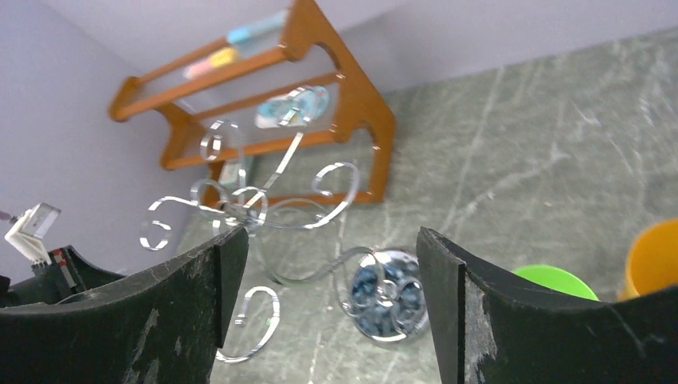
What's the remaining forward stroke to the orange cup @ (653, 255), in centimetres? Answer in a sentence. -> The along-axis distance from the fingertips to the orange cup @ (653, 255) works out to 6 cm.
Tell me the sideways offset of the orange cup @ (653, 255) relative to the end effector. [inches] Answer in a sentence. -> The side-to-side move that centers the gripper on the orange cup @ (653, 255) is 10 in to the right.
